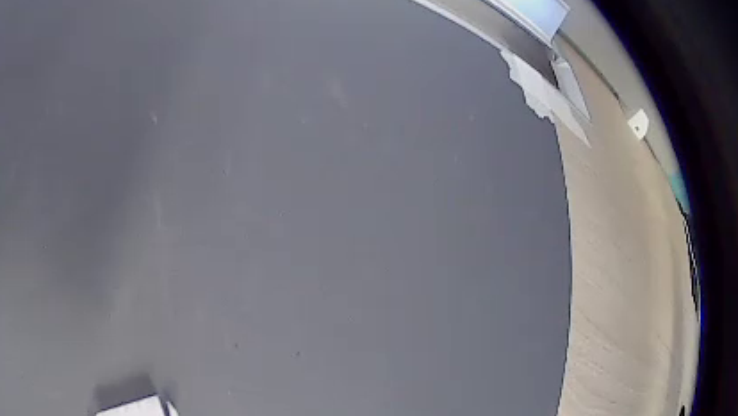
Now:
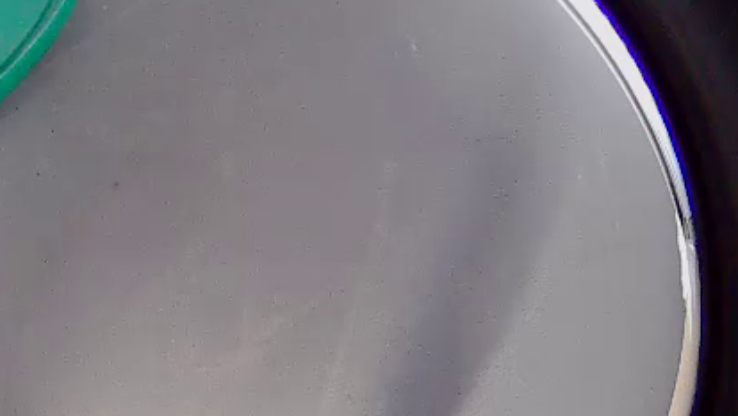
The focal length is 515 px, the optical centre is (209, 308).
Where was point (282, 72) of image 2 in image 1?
[89, 174]
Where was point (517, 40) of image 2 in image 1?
[232, 50]
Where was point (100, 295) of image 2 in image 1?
[51, 309]
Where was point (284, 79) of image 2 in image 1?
[90, 177]
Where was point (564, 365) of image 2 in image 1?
[326, 235]
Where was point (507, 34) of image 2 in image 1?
[221, 53]
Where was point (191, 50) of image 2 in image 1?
[45, 184]
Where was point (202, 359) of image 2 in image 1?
[103, 317]
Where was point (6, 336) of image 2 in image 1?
[18, 346]
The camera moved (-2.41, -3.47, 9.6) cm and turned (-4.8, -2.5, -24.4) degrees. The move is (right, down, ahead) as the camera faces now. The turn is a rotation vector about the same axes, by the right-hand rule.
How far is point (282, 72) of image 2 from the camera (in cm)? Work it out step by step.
Same point in image 1: (89, 174)
Lens distortion: too large to triangulate
Depth by eye ≈ 8.7 cm
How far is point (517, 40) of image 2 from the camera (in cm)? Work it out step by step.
Same point in image 1: (232, 50)
Lens distortion: too large to triangulate
Depth by eye ≈ 9.1 cm
